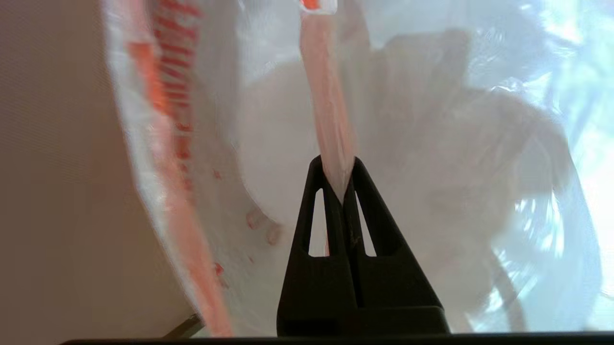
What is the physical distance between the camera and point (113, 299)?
0.806ft

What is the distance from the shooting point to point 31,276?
0.628ft

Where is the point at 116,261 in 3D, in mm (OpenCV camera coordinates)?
(-143, 65, 237)

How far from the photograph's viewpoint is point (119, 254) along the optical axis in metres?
0.237

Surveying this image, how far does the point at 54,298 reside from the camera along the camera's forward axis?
0.675ft

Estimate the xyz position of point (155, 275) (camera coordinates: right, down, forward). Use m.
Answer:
(-0.133, 0.089, 0.277)

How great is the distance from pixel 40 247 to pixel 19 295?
30mm

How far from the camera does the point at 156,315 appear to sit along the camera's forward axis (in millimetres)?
296

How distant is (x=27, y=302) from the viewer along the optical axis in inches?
7.58

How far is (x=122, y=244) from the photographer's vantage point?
23.7cm

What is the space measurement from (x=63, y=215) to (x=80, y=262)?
0.122ft

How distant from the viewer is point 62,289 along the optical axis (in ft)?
0.684

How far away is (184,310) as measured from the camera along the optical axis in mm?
334

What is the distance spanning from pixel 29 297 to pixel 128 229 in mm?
67

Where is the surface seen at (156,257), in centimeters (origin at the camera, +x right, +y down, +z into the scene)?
(-12.9, 7.1, 27.2)
